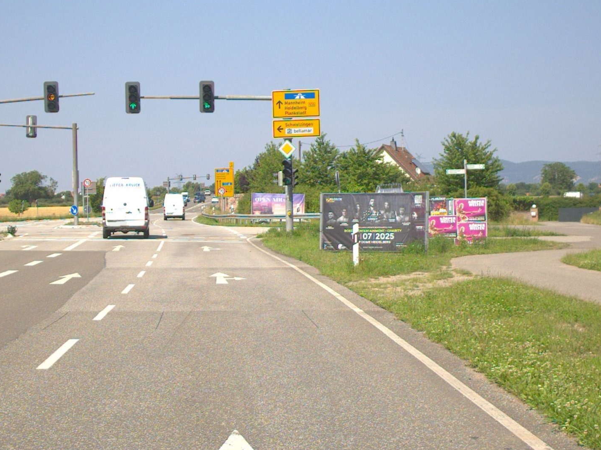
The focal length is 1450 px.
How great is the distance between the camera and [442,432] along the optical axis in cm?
967

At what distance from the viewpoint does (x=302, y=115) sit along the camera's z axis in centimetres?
6329

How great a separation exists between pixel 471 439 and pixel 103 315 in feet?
37.4

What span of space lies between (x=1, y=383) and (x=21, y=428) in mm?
2532

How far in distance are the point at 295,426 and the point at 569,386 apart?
8.41ft

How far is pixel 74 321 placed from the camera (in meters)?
19.2

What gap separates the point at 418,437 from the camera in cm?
946

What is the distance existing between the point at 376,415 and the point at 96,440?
2152 mm

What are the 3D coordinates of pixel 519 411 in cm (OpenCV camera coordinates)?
(162, 137, 1068)

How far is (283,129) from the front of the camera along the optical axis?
207 ft

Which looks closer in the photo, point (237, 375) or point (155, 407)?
point (155, 407)

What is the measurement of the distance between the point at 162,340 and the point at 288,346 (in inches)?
62.9

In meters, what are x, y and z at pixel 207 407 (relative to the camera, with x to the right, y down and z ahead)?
(-0.71, 1.37, 10.89)

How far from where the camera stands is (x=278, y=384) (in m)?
12.3

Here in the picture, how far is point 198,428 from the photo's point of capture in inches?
387

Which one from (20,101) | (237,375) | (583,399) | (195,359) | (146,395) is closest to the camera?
(583,399)

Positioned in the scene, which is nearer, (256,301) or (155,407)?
(155,407)

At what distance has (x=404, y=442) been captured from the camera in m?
9.39

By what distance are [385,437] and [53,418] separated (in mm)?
2475

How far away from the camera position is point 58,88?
64.9 meters

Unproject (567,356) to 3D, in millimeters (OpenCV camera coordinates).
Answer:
(2592, 1270, 14091)

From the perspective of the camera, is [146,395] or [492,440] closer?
[492,440]

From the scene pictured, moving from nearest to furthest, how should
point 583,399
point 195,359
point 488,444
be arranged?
point 488,444 < point 583,399 < point 195,359
